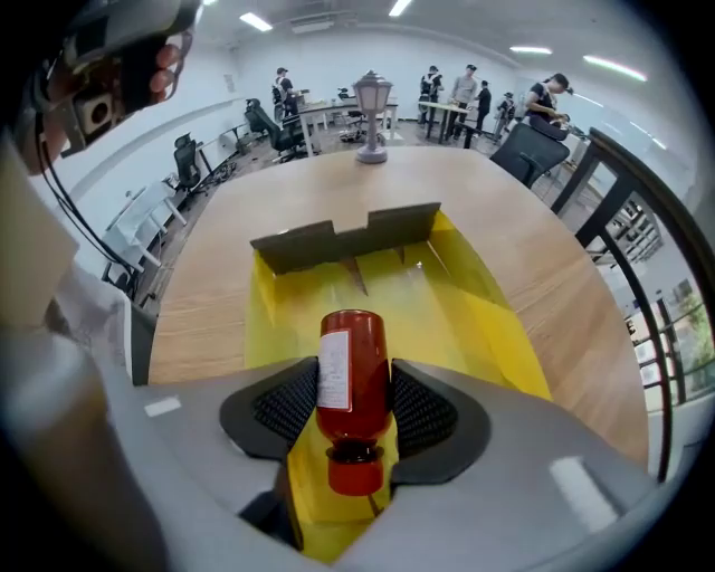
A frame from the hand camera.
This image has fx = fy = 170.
Query: What's the length of the vector from the surface at (493, 351) to the open yellow-lined cardboard box at pixel (492, 324)? (in meters)
Result: 0.028 meters
Query: Distance, the surface at (287, 234) to the surface at (457, 179)? (in meters)
Result: 0.370 meters
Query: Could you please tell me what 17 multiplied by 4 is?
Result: 17 multiplied by 4 is 68.
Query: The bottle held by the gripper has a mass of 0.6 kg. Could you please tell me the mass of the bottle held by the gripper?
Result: 0.6 kg
Query: Can you tell how far the surface at (461, 257) is from the camera? (in meters)
Result: 0.160 meters
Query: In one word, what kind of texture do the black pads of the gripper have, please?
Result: Textured
Query: the depth at the open yellow-lined cardboard box at pixel (492, 324)? (in meters)
Result: 0.132 meters
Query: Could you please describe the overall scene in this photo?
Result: A gripper holds a red bottle upside down over an open box with a yellow interior on a wooden table. A small lamp stands at the far end of the table. Behind it is a bright, white-walled room with desks, office chairs and several people.
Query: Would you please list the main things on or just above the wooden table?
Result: A bottle, an open box and a lamp.
